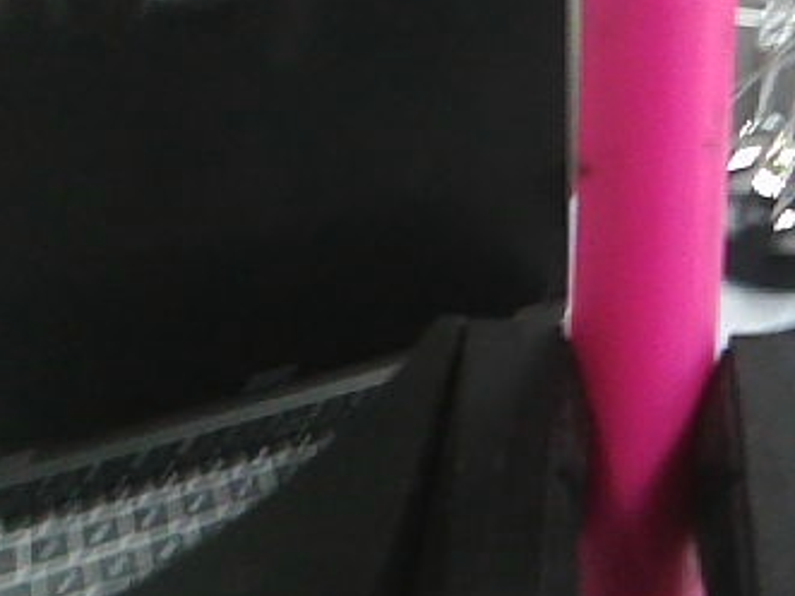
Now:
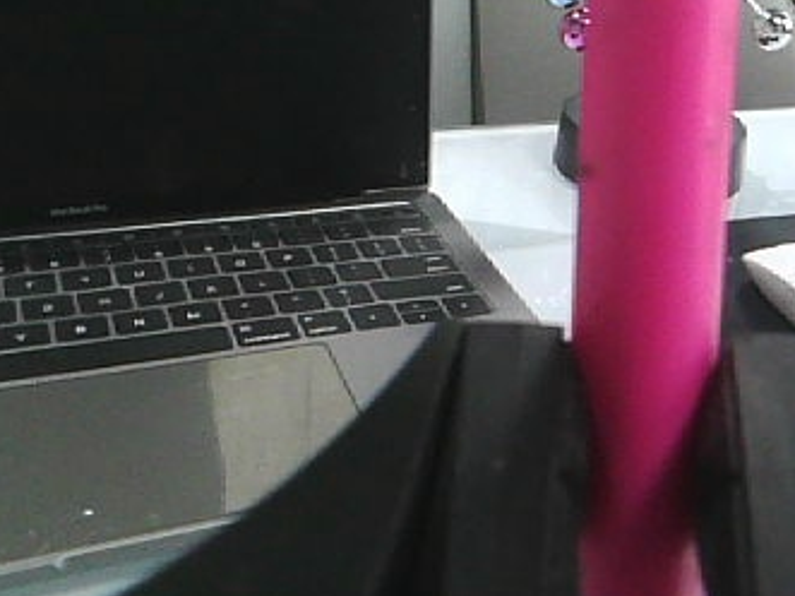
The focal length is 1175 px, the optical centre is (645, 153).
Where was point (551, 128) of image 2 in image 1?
hidden
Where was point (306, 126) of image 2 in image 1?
[457, 272]
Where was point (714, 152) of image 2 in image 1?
moved
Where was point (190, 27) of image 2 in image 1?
[352, 213]
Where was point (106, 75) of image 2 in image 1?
[282, 265]
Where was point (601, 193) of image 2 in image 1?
moved
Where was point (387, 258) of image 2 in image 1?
hidden
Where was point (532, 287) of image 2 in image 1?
hidden
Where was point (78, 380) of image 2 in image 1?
out of view
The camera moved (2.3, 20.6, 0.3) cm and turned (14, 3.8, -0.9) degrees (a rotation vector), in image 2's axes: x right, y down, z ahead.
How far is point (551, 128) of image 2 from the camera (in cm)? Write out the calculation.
In image 1: hidden, so can't triangulate
Depth by eye ≈ 70.2 cm
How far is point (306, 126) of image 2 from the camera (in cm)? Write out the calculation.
In image 1: (457, 272)
Lens distortion: small
Corrected for the turn = (457, 272) rotated by (-14, -3.8, 0.9) degrees = (358, 576)
Parallax in y = 576 - 126 = 450 px
Pixels from centre = 576 - 153 = 423 px
Depth = (focal length · move down - pixels from centre · move ahead) / parallax = (1175 · 20.6 - 423 · 0.3) / 450 = (24205 - 126.9) / 450 = 24078.1 / 450 = 53.5 cm
